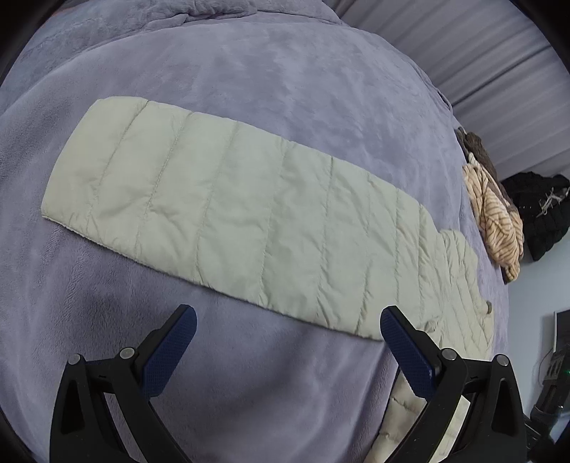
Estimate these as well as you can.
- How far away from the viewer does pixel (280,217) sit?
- roughly 6.1 inches
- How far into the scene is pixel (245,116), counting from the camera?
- roughly 7.3 inches
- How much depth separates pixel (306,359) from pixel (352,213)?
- roughly 1.0 inches
